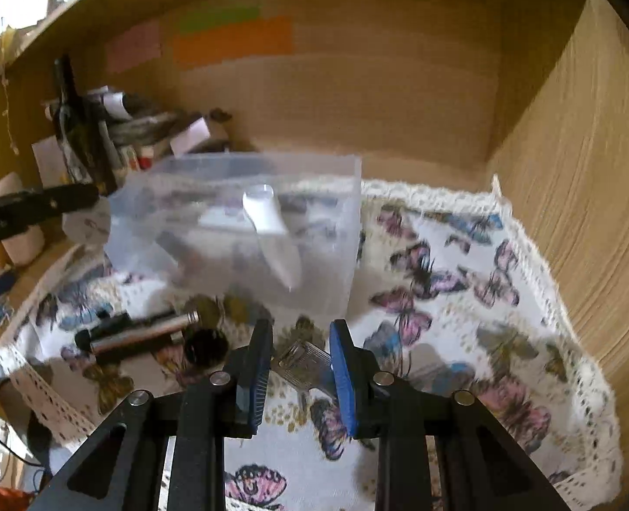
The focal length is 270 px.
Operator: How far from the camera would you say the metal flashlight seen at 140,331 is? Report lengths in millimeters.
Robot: 173 mm
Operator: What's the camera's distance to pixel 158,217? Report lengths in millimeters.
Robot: 319 mm
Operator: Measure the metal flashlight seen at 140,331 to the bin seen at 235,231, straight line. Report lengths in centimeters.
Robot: 11.4 cm
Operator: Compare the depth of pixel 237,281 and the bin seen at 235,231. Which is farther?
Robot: pixel 237,281
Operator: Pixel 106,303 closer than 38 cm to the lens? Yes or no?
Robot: yes
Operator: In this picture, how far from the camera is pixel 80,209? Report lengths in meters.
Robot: 0.128 m
